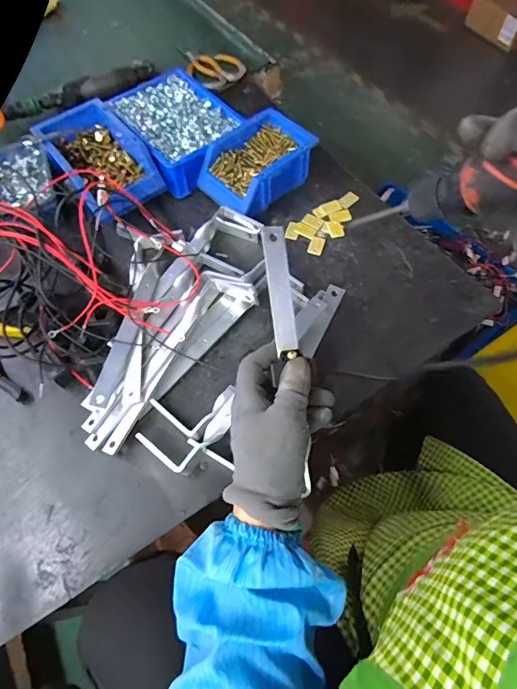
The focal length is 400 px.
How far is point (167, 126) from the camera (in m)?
0.611
